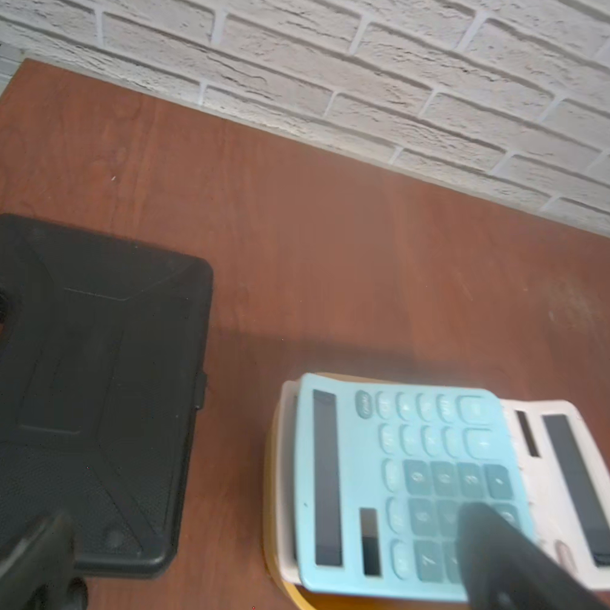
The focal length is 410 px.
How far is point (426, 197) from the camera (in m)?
0.630
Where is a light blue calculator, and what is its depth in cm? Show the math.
Position in the image: (400, 452)
Edges: (293, 481), (527, 499)
Apparent span = √((527 - 293)² + (499 - 481)²) = 235 px
Real span ≈ 15.6 cm
Depth = focal length · real span / apparent span = 410 · 15.6 / 235 = 27.2 cm
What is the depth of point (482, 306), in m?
0.543
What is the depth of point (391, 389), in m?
0.301
